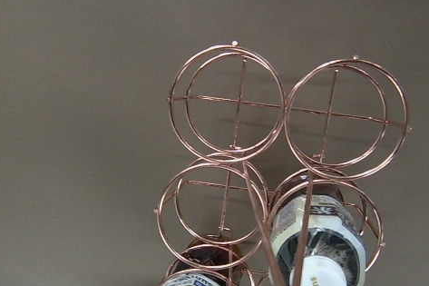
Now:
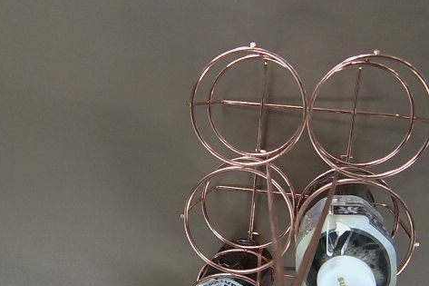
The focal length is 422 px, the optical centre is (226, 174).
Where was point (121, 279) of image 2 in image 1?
out of view
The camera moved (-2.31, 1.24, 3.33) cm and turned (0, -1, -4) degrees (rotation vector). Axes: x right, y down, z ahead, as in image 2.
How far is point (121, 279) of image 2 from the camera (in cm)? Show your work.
Same point in image 1: out of view, so can't triangulate
Depth by eye ≈ 46.8 cm
